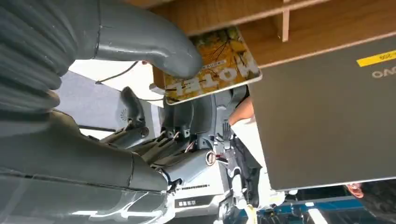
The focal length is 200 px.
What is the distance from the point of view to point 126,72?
1.203ft

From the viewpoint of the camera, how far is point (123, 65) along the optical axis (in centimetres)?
34.7
